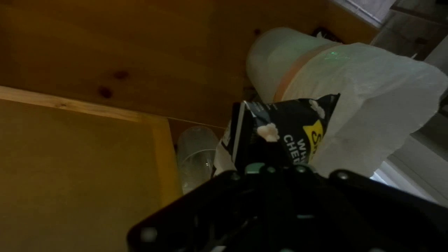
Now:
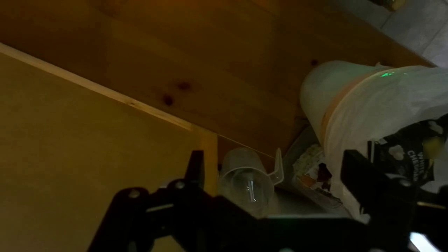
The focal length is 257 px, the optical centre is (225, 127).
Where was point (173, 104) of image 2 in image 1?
[112, 95]
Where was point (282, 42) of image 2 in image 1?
[223, 13]
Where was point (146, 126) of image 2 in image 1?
[88, 131]
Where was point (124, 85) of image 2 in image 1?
[46, 83]
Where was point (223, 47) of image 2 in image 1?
[158, 25]
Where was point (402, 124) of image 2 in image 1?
[350, 115]
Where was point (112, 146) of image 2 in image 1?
[55, 169]
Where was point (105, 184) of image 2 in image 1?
[62, 220]
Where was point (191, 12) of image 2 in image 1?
out of view
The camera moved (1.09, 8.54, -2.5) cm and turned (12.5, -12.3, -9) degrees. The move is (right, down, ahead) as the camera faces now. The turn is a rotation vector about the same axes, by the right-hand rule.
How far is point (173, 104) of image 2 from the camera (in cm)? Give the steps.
Same point in image 1: (112, 95)
Lens distortion: small
Without the rotation = (112, 95) rotated by (-12.5, 12.3, 9) degrees = (175, 140)
Disparity in y = 140 - 104 = 36 px
Pixels from centre = 140 - 127 = 13 px
Depth = (focal length × move down - pixels from centre × move ahead) / disparity = (257 × 8.54 - 13 × (-2.5)) / 36 = (2194.78 - (-32.5)) / 36 = 2227.28 / 36 = 61.9 cm
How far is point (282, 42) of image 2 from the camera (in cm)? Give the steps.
Same point in image 1: (223, 13)
Lens distortion: small
Without the rotation = (223, 13) rotated by (-12.5, 12.3, 9) degrees = (290, 78)
Disparity in y = 78 - 42 = 36 px
Pixels from centre = 78 - 127 = -49 px
Depth = (focal length × move down - pixels from centre × move ahead) / disparity = (257 × 8.54 - (-49) × (-2.5)) / 36 = (2194.78 - 122.5) / 36 = 2072.28 / 36 = 57.6 cm
